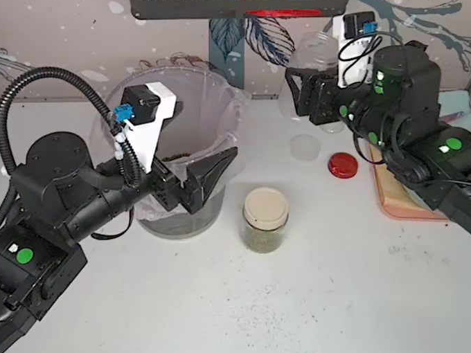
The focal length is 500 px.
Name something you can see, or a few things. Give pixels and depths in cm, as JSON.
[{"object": "jar with beige lid", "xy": [266, 209], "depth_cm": 90.8}, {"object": "metal mesh trash bin", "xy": [196, 225], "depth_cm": 96.5}]
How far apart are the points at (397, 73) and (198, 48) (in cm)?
70.8
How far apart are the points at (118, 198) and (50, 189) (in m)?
0.100
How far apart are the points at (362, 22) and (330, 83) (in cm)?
8.3
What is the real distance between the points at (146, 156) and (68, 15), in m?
0.694
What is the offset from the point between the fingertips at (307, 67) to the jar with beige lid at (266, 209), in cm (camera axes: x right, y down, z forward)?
-4.1, 23.2, 16.4
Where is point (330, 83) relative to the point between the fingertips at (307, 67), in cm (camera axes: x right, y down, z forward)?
1.0, 3.5, -10.1
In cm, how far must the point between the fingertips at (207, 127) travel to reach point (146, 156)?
10.8
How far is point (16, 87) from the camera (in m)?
0.428
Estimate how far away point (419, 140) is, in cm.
54.8
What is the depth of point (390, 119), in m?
0.570
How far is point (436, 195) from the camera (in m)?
0.530
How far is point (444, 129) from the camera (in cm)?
57.7
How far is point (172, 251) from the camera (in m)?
0.974
